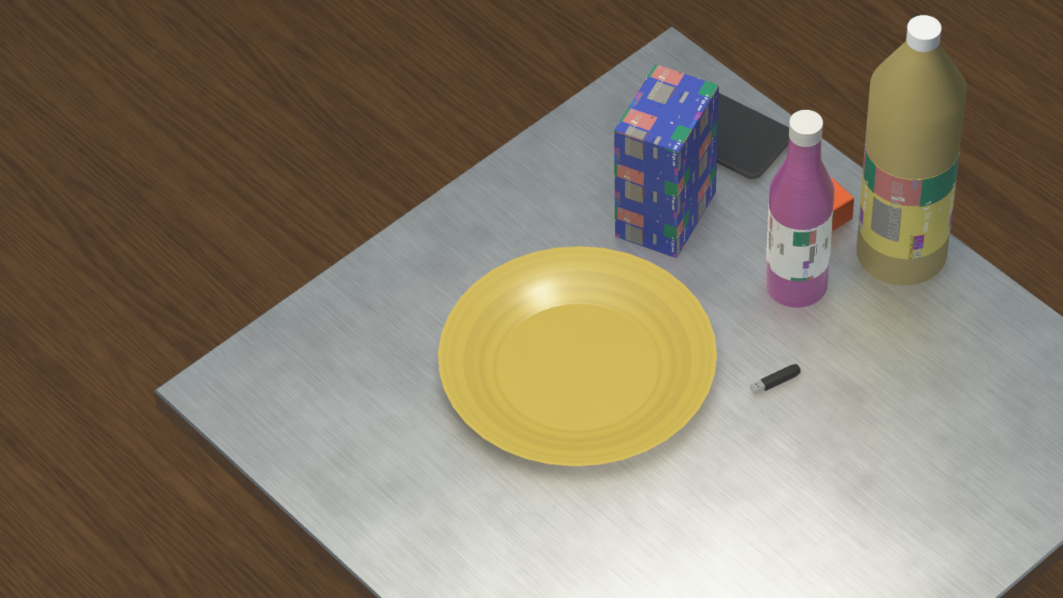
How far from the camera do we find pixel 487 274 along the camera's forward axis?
3050 millimetres

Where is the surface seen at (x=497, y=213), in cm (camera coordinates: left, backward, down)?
(3.3, -312.9, -8.4)

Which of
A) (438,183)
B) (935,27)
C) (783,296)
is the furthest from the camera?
(438,183)

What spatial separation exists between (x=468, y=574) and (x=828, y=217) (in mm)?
475

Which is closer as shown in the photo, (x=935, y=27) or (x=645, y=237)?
(x=935, y=27)

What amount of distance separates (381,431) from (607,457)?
0.712 ft

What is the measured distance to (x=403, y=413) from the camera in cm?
297.8

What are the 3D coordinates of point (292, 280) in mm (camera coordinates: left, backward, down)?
(321, -4288, -25)

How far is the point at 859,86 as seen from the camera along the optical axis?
4.48 metres

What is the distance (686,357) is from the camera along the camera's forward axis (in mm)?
2994

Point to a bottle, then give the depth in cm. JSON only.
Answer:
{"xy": [911, 158], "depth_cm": 291.7}

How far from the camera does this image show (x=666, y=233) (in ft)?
10.05

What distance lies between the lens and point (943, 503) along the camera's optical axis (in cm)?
289.8

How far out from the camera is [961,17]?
4.56 meters

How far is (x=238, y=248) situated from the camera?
432.5cm

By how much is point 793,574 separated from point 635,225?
412 millimetres

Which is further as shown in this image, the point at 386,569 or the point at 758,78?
the point at 758,78

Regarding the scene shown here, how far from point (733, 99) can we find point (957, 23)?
142.1 centimetres
